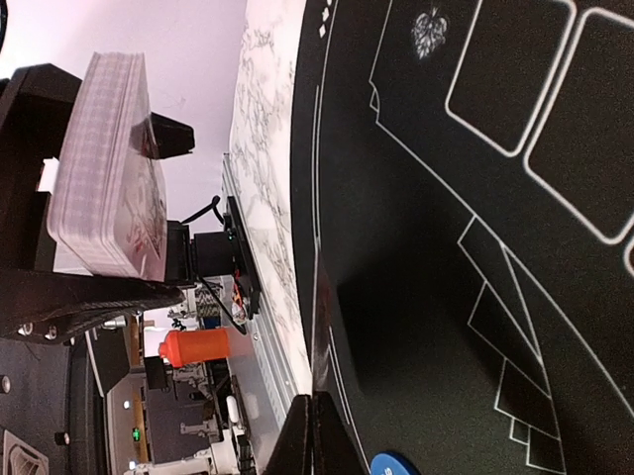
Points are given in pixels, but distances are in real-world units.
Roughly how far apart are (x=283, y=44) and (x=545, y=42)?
9.39 inches

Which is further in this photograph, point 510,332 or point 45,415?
point 45,415

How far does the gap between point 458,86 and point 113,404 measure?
5908 mm

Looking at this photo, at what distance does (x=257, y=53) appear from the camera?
34.3 cm

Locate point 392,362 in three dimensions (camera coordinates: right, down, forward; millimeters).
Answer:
(36, 56, 139)

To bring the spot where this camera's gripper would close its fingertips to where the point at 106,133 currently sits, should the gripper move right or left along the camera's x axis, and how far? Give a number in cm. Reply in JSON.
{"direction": "left", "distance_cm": 5.4}

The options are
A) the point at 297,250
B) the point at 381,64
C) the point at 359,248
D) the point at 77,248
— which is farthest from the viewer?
the point at 297,250

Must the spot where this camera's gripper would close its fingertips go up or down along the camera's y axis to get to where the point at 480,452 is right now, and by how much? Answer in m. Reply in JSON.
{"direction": "down", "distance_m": 0.020}

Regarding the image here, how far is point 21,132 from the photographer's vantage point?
10.2cm

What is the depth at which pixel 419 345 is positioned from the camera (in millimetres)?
121

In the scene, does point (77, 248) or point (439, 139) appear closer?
point (77, 248)

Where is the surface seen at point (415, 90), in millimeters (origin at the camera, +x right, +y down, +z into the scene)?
(39, -52, 113)

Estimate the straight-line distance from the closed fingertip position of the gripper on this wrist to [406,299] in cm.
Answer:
5.8

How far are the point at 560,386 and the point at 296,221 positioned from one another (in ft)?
0.655

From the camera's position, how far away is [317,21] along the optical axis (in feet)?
0.607

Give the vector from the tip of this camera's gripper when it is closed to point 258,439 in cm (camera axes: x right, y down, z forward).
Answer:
(-9.2, 31.4, 43.6)

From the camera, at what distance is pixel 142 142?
9.2cm

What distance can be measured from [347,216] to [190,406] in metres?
3.301

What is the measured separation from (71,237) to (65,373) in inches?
213.54

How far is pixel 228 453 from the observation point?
847mm

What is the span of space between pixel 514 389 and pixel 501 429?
0.051 ft

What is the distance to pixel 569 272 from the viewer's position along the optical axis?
64 millimetres

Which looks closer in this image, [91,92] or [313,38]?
[91,92]

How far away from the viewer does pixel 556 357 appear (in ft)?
0.219

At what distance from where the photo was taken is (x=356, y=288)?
0.549 feet

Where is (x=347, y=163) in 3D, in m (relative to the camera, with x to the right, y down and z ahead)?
(0.019, -0.035, 0.167)

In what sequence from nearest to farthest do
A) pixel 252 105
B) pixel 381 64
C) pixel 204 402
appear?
pixel 381 64, pixel 252 105, pixel 204 402
